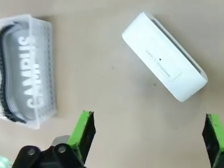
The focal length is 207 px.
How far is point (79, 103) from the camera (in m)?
0.395
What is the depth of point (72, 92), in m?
0.398
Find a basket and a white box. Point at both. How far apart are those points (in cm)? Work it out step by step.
Basket: pixel (6, 22), depth ~ 35.2 cm
White box: pixel (164, 57), depth ~ 27.6 cm
Gap in the image plane ~ 30.5 cm
Depth gap = 35.2 - 27.6 = 7.6 cm
Total distance = sqrt(gap in the image plane**2 + depth gap**2) = sqrt(30.5**2 + 7.6**2) = 31.4 cm
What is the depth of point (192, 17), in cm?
32.9
